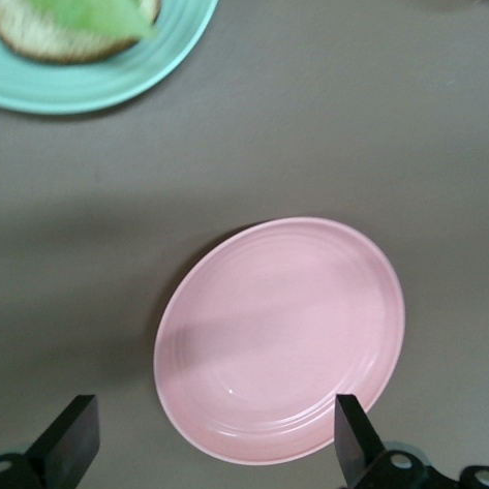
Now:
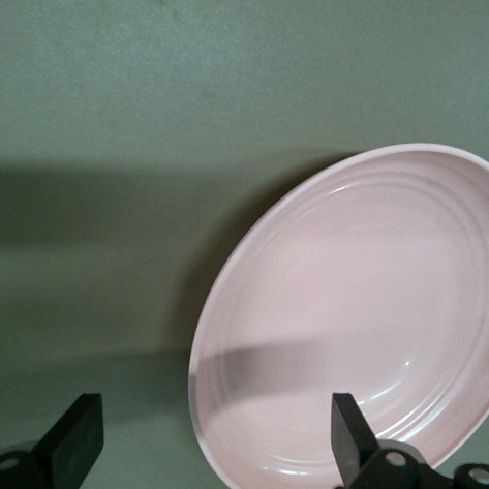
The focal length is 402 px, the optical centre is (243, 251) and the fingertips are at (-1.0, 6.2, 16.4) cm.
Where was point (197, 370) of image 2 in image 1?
[162, 342]
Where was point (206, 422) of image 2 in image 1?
[165, 383]
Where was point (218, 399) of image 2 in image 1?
[175, 368]
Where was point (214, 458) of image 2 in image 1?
[173, 416]
